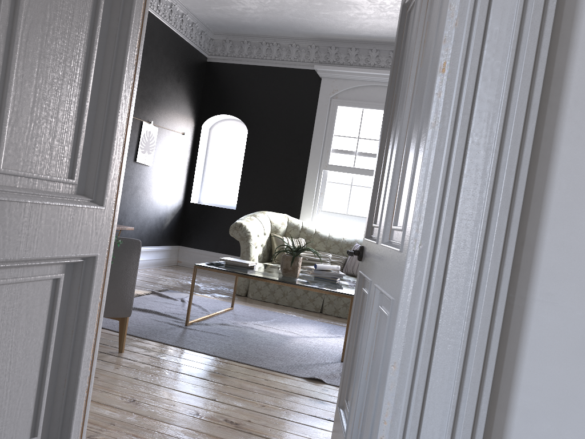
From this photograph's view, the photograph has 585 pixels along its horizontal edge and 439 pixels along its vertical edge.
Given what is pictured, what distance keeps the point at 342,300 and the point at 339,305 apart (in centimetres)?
7

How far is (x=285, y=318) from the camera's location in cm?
552

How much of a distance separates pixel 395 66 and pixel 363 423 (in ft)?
5.43

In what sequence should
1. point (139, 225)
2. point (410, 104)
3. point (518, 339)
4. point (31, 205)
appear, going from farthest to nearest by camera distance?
1. point (139, 225)
2. point (410, 104)
3. point (31, 205)
4. point (518, 339)

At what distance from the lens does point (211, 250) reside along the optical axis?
8.43 meters

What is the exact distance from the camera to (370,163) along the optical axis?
7678mm

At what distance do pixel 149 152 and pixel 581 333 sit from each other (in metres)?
7.05

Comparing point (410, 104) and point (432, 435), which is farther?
point (410, 104)

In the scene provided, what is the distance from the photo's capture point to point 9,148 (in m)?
1.37

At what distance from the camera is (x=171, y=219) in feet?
26.9

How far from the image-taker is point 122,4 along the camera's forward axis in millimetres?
1684

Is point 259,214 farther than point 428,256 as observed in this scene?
Yes

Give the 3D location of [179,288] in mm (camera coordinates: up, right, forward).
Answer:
(-744, -1423, 6355)

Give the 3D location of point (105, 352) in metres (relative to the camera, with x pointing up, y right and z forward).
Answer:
(-0.84, -1.28, 3.47)

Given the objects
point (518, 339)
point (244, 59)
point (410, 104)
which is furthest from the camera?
point (244, 59)

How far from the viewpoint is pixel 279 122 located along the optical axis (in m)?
8.16

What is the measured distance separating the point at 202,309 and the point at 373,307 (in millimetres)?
3549

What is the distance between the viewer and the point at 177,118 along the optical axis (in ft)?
25.9

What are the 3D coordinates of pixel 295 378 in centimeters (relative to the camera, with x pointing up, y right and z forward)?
(-104, 2, 355)

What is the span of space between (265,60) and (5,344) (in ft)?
24.3

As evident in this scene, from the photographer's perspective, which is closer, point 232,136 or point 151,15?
point 151,15

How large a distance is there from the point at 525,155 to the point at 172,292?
5.59 m

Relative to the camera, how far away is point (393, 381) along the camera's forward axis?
2.82ft
